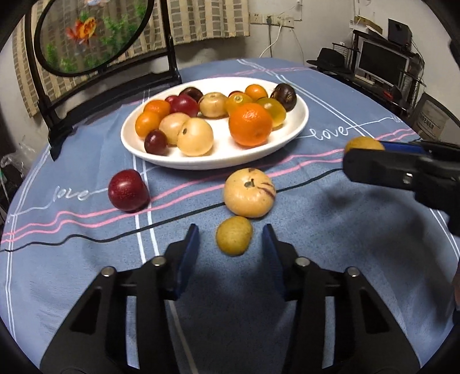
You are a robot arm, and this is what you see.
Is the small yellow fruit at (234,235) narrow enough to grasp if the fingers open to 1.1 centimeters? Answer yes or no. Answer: No.
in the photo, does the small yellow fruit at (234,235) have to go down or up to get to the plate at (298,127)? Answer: Up.
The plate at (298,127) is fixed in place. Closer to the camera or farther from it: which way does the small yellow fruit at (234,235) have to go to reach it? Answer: Farther.
